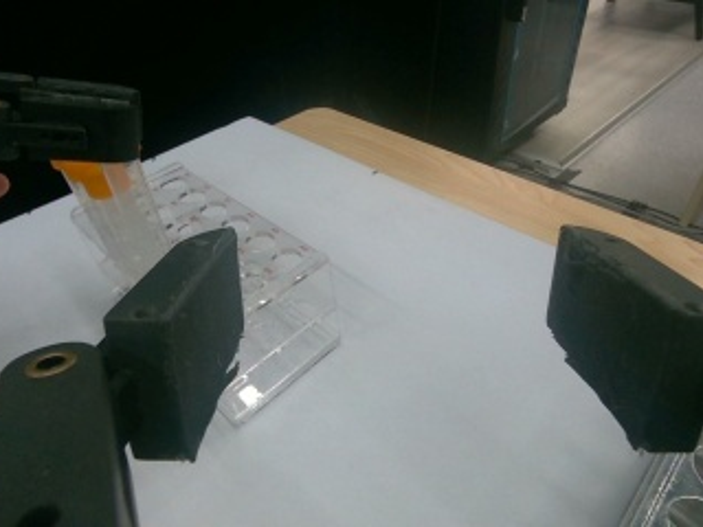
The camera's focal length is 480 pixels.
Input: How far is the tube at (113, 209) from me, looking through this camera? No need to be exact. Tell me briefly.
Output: Somewhere near 249 mm.
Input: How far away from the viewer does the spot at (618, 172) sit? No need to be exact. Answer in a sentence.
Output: It's about 1676 mm away.
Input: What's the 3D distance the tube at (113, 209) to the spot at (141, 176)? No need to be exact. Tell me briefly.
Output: Best guess: 23 mm.
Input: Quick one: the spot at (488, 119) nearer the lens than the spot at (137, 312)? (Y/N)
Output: N
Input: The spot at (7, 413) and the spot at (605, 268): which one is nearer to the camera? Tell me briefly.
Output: Looks like the spot at (7, 413).
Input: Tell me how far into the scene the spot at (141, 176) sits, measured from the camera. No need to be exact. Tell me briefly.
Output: Around 248 mm.
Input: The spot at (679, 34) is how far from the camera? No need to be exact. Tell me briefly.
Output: About 2752 mm from the camera.
